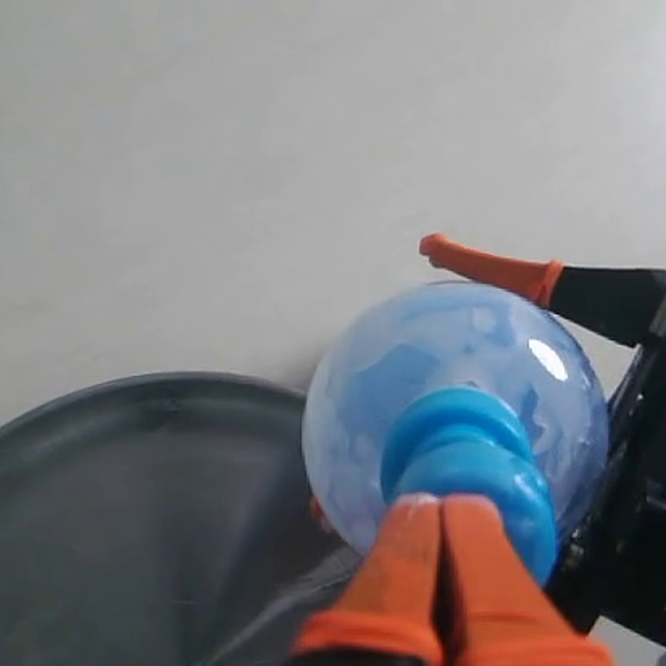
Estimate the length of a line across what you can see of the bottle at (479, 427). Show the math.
Physical size ≈ 7.9 cm
Endpoints: (307, 398), (607, 450)
Size in the image = √((607 - 307)² + (450 - 398)²) = 304 px
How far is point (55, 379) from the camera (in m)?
0.351
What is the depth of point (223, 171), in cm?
38.9
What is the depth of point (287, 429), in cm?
36.6
